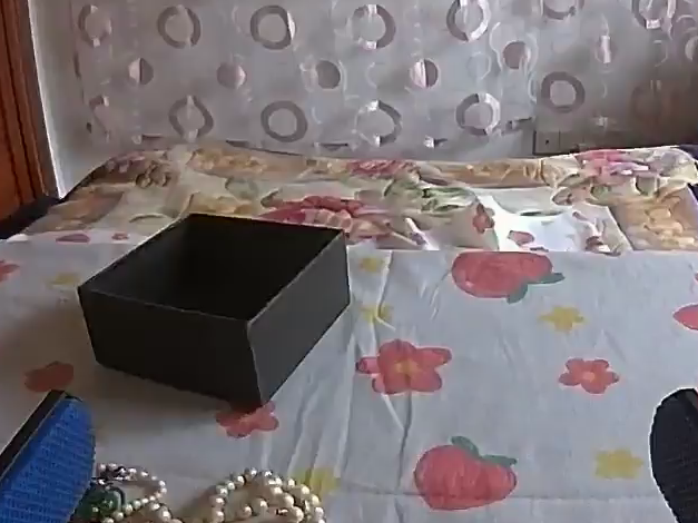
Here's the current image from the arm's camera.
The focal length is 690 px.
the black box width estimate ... 159 millimeters.
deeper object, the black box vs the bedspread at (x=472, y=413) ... The black box.
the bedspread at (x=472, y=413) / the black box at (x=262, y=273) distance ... 191 millimeters.
